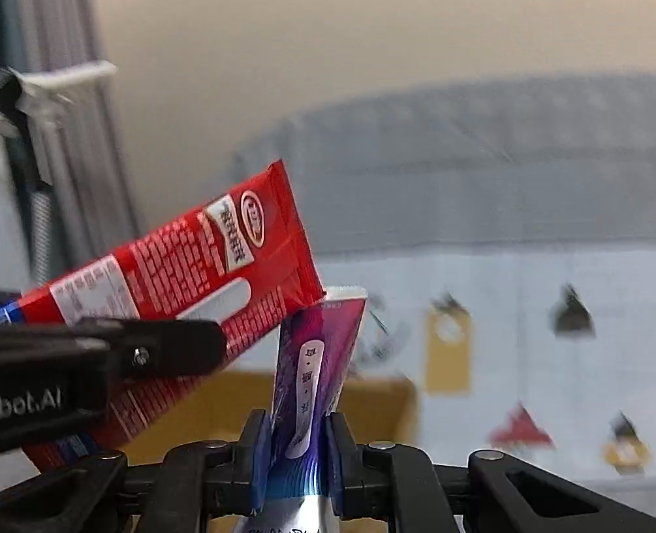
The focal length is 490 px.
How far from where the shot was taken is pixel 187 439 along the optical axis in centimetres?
56.2

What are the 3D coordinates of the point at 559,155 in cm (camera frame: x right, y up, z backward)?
(32.8, 16.2, -62.4)

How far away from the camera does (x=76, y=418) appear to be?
9.4cm

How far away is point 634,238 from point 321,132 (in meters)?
0.51

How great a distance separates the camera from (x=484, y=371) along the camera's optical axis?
0.58m

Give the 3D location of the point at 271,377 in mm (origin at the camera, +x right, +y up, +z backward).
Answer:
(-66, -129, -554)

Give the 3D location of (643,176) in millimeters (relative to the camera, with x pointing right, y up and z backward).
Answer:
(441, 134, -572)

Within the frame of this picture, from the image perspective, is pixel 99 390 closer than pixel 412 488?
No

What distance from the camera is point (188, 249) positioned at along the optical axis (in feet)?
0.55

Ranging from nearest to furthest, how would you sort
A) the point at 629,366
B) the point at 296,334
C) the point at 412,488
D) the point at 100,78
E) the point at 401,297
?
the point at 412,488 < the point at 296,334 < the point at 629,366 < the point at 401,297 < the point at 100,78

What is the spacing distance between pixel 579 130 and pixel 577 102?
4.5cm

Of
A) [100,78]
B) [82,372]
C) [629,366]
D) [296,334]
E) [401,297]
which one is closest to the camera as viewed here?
[82,372]

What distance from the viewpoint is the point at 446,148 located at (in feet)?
2.27

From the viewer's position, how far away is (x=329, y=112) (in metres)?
0.79

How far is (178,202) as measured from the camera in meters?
1.13

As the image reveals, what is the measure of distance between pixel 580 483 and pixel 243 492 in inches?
20.43

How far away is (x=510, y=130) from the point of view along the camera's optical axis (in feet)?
2.16

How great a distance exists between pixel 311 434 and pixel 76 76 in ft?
2.72

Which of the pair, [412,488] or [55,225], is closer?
[412,488]

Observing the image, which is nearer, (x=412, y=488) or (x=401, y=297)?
(x=412, y=488)

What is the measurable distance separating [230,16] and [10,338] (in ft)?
3.33

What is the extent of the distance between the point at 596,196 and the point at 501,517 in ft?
2.11

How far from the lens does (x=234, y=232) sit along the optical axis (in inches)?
7.19
